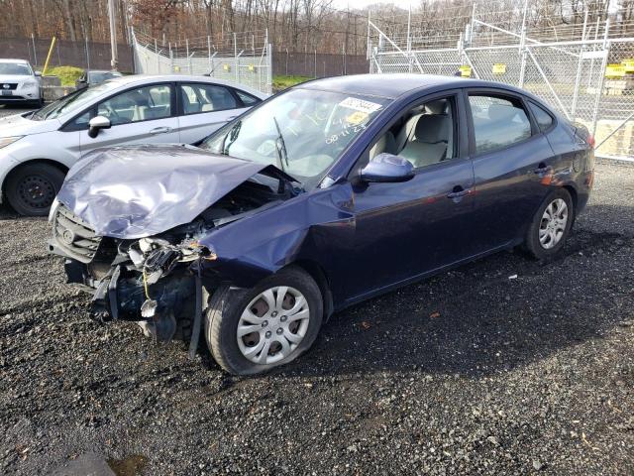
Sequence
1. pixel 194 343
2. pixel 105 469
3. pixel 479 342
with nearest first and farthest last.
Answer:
pixel 105 469
pixel 194 343
pixel 479 342

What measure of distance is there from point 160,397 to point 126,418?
0.22 m

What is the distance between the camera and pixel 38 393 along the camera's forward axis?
9.48 ft

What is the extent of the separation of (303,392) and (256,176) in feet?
4.45

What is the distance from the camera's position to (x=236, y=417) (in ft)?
9.01

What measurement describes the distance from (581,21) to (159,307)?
2747cm

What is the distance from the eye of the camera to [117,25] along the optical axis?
49.4 m

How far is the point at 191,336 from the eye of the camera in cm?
294

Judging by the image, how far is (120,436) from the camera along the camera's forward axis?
2.60m

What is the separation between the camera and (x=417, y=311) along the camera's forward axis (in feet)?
12.8

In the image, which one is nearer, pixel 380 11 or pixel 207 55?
pixel 207 55

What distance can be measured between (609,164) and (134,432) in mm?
9888

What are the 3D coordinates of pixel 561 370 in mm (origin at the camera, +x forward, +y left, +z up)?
(3217, -1516, -821)

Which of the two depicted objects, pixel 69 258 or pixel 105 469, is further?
pixel 69 258

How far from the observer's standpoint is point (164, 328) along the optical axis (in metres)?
2.87

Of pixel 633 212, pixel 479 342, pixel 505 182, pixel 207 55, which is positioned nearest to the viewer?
pixel 479 342

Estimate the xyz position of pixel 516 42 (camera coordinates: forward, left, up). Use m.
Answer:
(18.50, -7.13, 6.99)

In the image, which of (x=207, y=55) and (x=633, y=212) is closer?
(x=633, y=212)

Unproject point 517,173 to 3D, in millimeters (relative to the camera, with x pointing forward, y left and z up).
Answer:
(4242, -1642, 531)

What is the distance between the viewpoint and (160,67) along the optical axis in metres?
25.8

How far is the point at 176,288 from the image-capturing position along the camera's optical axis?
2850 mm

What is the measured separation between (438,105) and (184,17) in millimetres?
47662

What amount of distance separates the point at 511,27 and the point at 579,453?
20294mm
